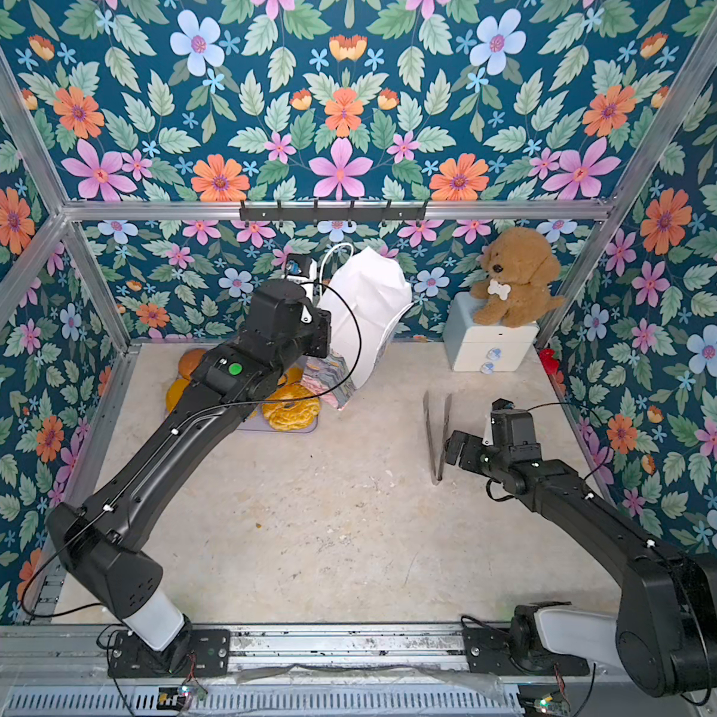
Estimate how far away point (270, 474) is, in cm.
97.2
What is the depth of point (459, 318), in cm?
108.1
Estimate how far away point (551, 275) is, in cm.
91.4
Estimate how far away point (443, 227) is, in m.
1.010
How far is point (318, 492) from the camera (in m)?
0.947
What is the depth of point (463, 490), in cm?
94.7
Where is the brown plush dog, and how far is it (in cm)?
(521, 279), 93.1 cm
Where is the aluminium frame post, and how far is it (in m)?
(581, 297), 1.092 m
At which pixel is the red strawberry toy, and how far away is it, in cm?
(547, 359), 119.9 cm
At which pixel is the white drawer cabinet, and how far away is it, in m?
(472, 346), 1.085 m
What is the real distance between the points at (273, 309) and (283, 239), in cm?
58.9
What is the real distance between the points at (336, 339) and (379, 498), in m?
0.357
